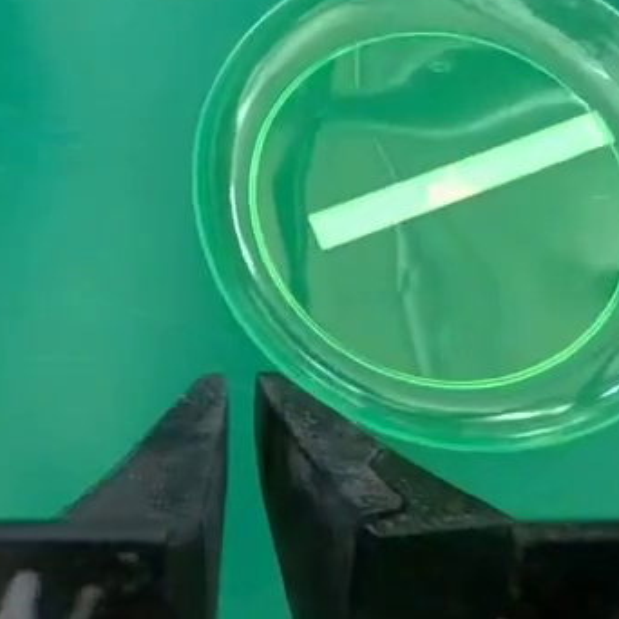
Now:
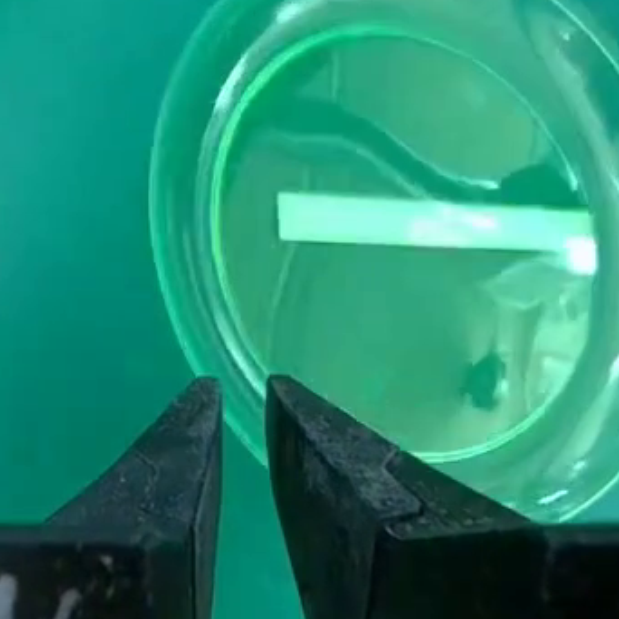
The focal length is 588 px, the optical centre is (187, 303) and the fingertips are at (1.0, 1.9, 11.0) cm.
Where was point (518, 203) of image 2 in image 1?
[519, 135]
